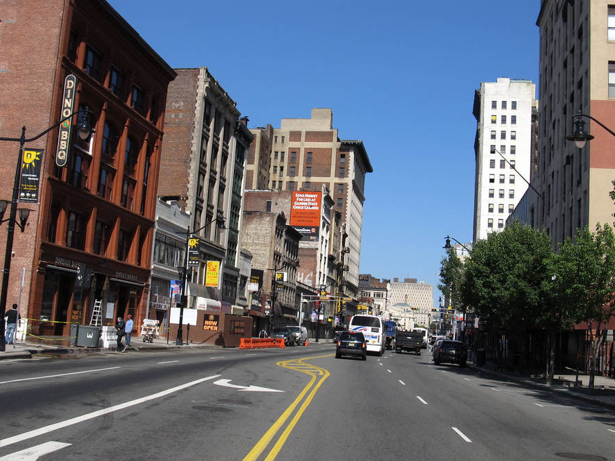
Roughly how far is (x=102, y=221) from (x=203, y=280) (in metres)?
19.4

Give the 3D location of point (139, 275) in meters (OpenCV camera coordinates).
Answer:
(-12.53, 3.33, 48.09)

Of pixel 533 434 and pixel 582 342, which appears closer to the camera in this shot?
pixel 533 434

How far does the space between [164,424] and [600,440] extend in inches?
339

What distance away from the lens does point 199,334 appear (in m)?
52.1

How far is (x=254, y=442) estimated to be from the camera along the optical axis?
9.74 m

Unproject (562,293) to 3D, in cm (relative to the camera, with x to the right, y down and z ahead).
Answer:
(1086, 269, 2736)

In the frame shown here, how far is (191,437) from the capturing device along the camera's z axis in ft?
31.7

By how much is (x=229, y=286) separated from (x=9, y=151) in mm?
36184

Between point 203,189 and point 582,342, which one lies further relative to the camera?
point 203,189

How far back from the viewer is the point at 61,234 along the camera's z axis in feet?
123

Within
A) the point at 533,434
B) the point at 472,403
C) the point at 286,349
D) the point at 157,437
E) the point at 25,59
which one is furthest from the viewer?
the point at 286,349

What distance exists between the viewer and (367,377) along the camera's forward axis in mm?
26378

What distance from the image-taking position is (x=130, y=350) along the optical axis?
3507 cm

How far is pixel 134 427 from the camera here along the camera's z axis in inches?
400

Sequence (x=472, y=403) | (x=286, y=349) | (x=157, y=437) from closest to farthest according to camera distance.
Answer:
(x=157, y=437)
(x=472, y=403)
(x=286, y=349)

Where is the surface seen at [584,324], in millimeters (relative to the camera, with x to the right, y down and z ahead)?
(17218, 5826, 40035)

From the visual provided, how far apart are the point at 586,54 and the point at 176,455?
4300 centimetres

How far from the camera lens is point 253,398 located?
15.5 metres

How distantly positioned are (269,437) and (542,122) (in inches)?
2192

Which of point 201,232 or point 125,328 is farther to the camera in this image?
point 201,232

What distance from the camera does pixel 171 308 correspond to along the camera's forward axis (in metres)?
53.2

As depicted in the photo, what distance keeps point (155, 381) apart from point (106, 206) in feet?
90.0
